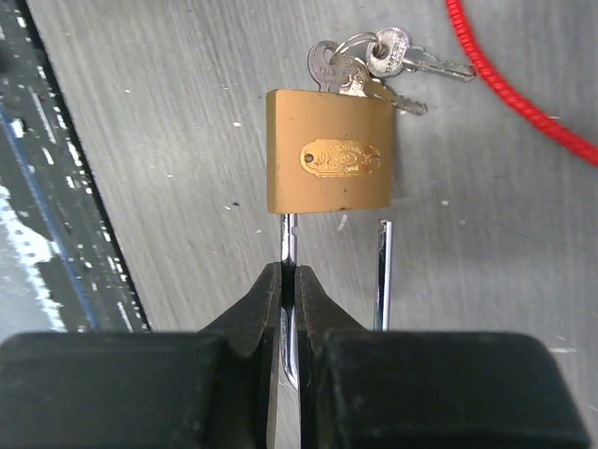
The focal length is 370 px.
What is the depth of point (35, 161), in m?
0.278
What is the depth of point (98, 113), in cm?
23.5
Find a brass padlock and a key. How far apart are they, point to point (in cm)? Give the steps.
Brass padlock: pixel (329, 140), depth: about 14.2 cm
Key: pixel (329, 75), depth: about 15.4 cm
Offset across the image: about 3.1 cm
Depth offset = 15.4 - 14.2 = 1.2 cm
Straight-line distance = sqrt(offset across the image^2 + depth offset^2) = sqrt(3.1^2 + 1.2^2) = 3.3 cm
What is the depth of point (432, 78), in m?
0.152
